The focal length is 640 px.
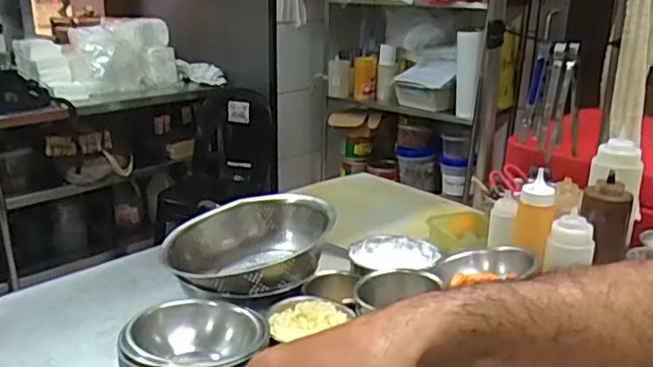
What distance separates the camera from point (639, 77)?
1.081 metres

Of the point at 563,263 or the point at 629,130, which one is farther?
the point at 629,130

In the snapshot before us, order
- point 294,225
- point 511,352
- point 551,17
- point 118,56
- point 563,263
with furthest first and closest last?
point 118,56 > point 551,17 > point 294,225 > point 563,263 > point 511,352

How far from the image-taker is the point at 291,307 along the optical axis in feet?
2.727

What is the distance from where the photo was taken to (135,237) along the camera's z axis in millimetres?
2789

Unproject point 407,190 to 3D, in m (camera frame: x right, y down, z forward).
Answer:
(0.181, 0.016, 1.415)

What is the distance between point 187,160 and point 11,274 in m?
0.805

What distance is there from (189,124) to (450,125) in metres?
1.090

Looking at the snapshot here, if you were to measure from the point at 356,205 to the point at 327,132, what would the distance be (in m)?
1.355

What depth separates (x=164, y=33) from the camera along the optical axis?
8.810 feet

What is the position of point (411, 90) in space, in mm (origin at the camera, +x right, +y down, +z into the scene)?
(331, -361, 2484)

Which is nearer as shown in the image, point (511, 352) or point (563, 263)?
point (511, 352)

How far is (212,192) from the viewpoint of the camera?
2.738m

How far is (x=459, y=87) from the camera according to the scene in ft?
7.763

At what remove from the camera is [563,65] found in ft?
3.989

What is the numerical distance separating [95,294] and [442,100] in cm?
169.7

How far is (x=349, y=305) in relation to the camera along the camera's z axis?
836mm

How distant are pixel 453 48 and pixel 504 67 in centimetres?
20.9

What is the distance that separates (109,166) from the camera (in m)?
2.518

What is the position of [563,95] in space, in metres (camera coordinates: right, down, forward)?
(0.450, -0.168, 1.212)

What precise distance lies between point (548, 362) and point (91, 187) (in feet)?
7.768

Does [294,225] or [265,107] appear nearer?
[294,225]

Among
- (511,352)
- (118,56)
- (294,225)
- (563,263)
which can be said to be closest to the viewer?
(511,352)
